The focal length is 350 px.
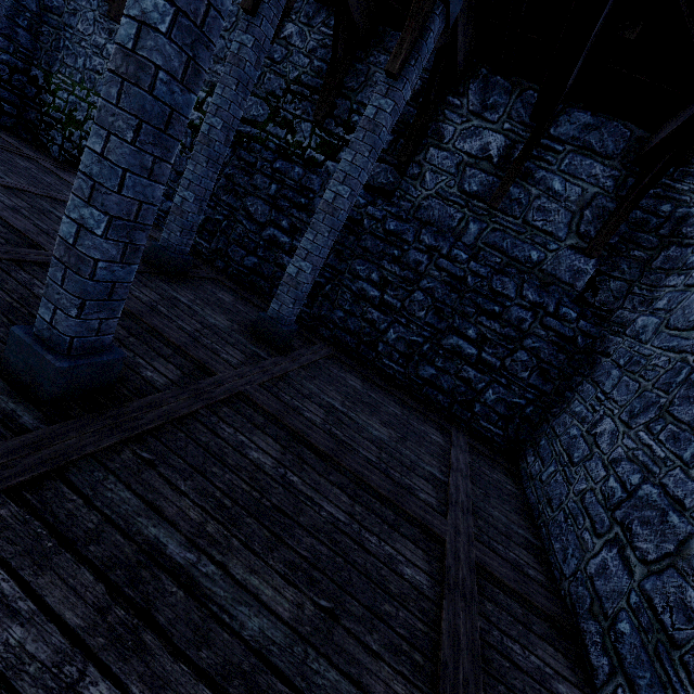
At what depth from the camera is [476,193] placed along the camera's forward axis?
672 centimetres

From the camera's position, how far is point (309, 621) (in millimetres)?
2111

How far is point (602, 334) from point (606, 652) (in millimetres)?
4933

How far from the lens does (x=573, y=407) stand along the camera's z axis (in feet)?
19.1

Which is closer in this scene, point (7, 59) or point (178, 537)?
point (178, 537)

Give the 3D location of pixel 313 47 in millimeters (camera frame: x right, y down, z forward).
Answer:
(-707, -6410, 7418)

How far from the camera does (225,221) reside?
8039 mm

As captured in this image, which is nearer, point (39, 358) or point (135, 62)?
point (135, 62)

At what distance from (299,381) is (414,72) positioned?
176 inches

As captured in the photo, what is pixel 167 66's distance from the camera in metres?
2.02

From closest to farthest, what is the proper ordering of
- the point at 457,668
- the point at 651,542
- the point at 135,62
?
the point at 135,62
the point at 457,668
the point at 651,542

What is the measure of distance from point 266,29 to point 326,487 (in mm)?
6494

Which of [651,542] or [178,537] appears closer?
[178,537]

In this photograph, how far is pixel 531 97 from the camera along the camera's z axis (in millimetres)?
6254

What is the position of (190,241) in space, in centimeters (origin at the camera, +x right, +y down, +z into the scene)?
(-283, -191, 626)

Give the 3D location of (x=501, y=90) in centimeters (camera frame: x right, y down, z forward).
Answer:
(284, -472, 638)

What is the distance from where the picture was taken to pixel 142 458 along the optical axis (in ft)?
8.40

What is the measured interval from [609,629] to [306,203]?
7.79 metres

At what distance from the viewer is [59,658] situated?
4.81 feet

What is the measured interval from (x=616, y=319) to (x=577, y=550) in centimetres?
414

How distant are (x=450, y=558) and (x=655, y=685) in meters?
1.48

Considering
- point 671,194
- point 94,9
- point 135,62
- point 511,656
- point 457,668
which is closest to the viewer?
point 135,62

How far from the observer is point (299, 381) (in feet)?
16.5
